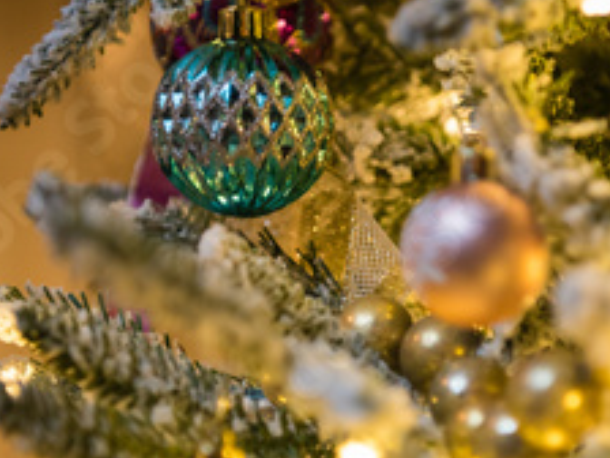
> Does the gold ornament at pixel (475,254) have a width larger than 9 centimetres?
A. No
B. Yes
A
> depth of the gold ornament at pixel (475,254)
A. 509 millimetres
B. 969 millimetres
A
